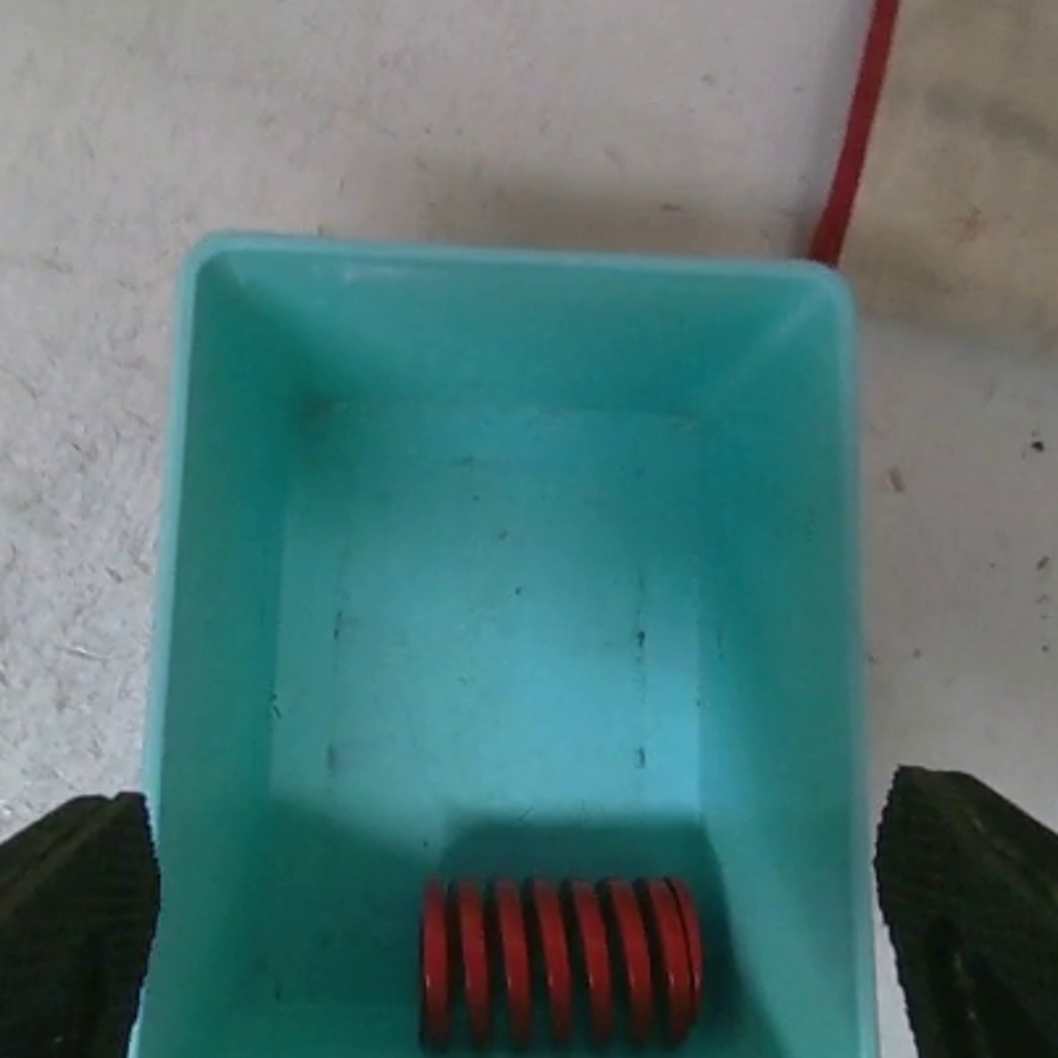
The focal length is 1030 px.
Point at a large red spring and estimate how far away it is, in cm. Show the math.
Position in the image: (546, 956)
Opposite edges: (421, 965), (700, 961)
Size in pixels = √((700 - 421)² + (965 - 961)²) = 279 px
Actual size ≈ 5.1 cm
Distance = focal length × actual size / size in pixels = 1030 × 5.1 / 279 = 18.8 cm
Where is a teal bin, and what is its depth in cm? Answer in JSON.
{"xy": [511, 590], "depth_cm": 22.1}
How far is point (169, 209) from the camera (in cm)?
23.3
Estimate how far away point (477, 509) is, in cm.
22.4
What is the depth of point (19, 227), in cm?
22.9
